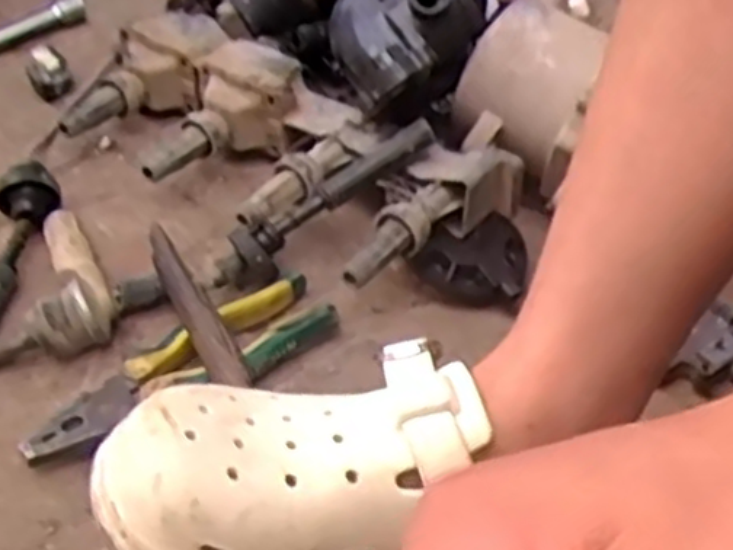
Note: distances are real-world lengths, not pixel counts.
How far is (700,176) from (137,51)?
1.488ft

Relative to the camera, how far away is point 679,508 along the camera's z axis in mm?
187

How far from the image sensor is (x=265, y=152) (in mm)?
671

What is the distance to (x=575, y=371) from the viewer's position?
0.40 metres

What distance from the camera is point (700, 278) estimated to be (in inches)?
15.18

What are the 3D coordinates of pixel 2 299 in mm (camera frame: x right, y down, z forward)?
(-212, 14, 554)

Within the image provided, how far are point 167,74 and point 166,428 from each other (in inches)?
14.48

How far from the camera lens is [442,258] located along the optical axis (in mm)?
607

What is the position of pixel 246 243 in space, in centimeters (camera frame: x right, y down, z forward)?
(-7.4, -1.9, 59.5)

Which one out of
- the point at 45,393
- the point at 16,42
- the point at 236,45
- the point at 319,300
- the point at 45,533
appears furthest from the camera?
the point at 16,42

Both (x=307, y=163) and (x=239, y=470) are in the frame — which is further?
(x=307, y=163)

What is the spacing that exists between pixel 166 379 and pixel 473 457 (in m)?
0.20

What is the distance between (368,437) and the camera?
40.6 cm

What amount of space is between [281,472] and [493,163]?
28.7 cm

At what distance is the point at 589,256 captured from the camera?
0.38 metres

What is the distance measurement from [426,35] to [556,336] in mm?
290

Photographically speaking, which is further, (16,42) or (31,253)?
(16,42)

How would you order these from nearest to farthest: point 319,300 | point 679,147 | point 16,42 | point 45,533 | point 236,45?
point 679,147 → point 45,533 → point 319,300 → point 236,45 → point 16,42

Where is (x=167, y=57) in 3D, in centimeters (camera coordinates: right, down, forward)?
(-14.2, -15.5, 68.5)

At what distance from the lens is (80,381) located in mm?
539

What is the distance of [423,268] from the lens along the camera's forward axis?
60.5 centimetres

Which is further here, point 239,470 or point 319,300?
point 319,300

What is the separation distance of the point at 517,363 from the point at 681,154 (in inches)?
4.48
